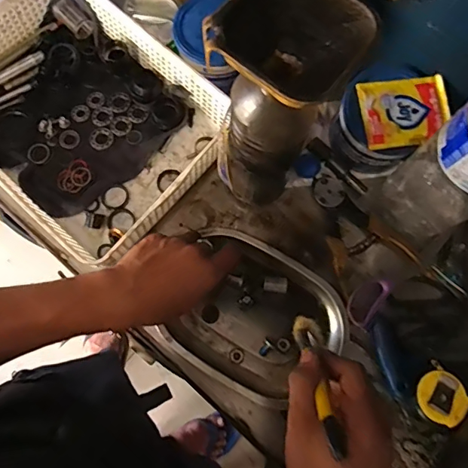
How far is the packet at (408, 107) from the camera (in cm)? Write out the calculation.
Edges: (360, 117), (449, 105)
Physical size ≈ 9.9 cm
Size in pixels = √((449 − 360)² + (117 − 105)²) = 90 px
Focal length ≈ 480 px
Depth = focal length × physical size / size in pixels = 480 × 9.9 / 90 = 52.8 cm
